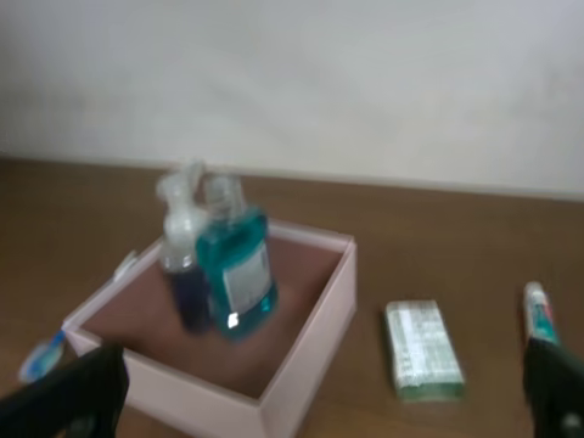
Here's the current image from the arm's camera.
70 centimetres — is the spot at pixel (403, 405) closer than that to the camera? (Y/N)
Y
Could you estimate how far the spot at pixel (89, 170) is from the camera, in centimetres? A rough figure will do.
82 centimetres
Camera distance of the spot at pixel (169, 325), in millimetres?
448 millimetres
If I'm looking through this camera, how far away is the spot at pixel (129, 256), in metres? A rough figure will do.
0.56 metres
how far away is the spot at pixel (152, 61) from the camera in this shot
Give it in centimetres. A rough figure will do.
68 centimetres
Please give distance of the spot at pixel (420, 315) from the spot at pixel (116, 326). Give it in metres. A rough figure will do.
0.30 metres
